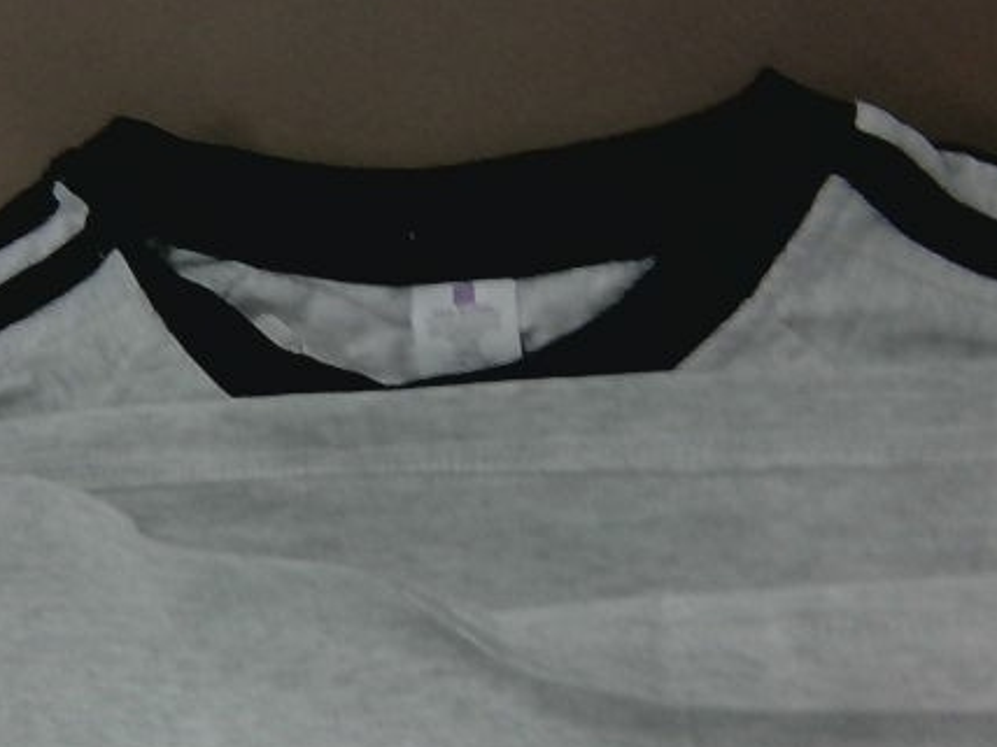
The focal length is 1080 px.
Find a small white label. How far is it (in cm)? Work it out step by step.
Position in the image: (464, 324)
Edge pixels: (413, 331), (517, 321)
Size in the image = √((517 − 413)² + (331 − 321)²) = 104 px
Actual size ≈ 2.6 cm
Depth = focal length × actual size ÷ size in the image = 1080 × 2.6 ÷ 104 = 27.0 cm
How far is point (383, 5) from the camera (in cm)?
27.1
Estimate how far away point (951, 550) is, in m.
0.235
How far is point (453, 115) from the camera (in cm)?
26.6
